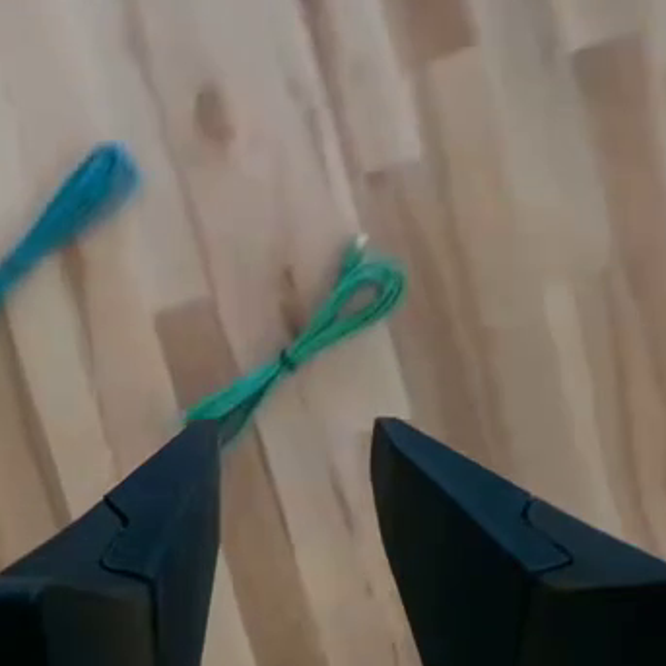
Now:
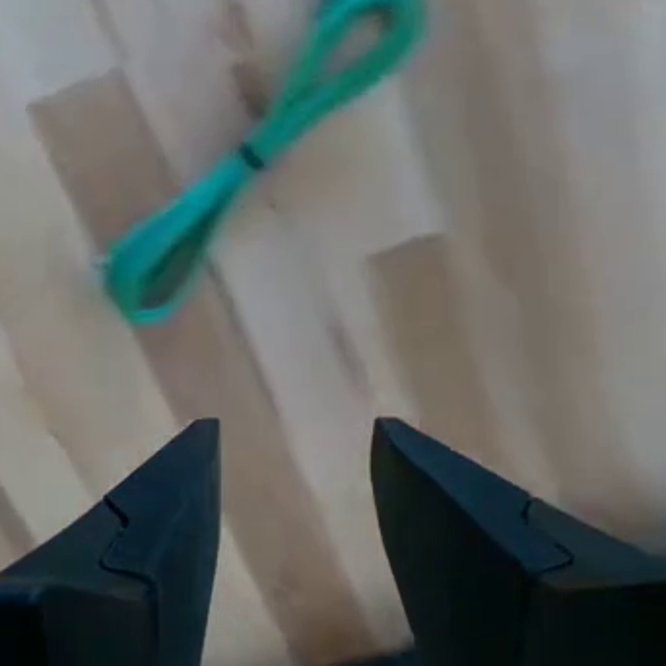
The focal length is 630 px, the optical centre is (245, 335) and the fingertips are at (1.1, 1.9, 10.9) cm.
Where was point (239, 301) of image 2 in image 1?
[270, 458]
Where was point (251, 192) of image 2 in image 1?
[285, 385]
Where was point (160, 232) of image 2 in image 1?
[223, 400]
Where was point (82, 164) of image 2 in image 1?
[180, 353]
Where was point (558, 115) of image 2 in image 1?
[495, 356]
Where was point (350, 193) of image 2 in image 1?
[352, 393]
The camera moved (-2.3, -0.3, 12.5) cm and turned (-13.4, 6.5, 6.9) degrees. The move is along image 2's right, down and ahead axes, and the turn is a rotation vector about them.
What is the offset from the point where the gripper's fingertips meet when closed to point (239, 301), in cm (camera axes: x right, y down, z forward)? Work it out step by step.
Match in image 1: (270, 458)
Lens distortion: small
Corrected for the turn = (270, 458) rotated by (13.4, -6.5, -6.9) degrees = (204, 310)
Shift in x = 204 - 239 = -35 px
Pixels from centre = 204 - 245 = -41 px
Depth = (focal length × move right - pixels from centre × move ahead) / shift = (630 × (-2.3) - (-41) × 12.5) / (-35) = (-1449 - (-512.5)) / (-35) = -936.5 / (-35) = 26.8 cm
Right of the camera = (x - centre x) × depth / focal length = (239 - 245) × 26.8 / 630 = -0.3 cm
Down from the camera = (y - centre y) × depth / focal length = (301 - 335) × 26.8 / 630 = -1.4 cm
Offset = (right, down, depth) - fingertips = (-0.3, -1.4, 26.8) - (1.1, 1.9, 10.9) = (-1.4, -3.3, 15.9) cm
If I closed now, would that point be between the fingertips? no
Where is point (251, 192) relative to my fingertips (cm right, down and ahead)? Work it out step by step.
Match in image 1: (285, 385)
Lens distortion: small
Corrected for the turn = (285, 385) rotated by (13.4, -6.5, -6.9) degrees = (210, 236)
Shift in y = 236 - 192 = 44 px
Pixels from centre = 236 - 335 = -99 px
Depth = (focal length × move down - pixels from centre × move ahead) / shift = (630 × (-0.3) - (-99) × 12.5) / 44 = (-189 - (-1237.5)) / 44 = 1048.5 / 44 = 23.8 cm
Right of the camera = (x - centre x) × depth / focal length = (251 - 245) × 23.8 / 630 = 0.2 cm
Down from the camera = (y - centre y) × depth / focal length = (192 - 335) × 23.8 / 630 = -5.4 cm
Offset = (right, down, depth) - fingertips = (0.2, -5.4, 23.8) - (1.1, 1.9, 10.9) = (-0.9, -7.3, 12.9) cm
If I closed now, would that point be between the fingertips? no
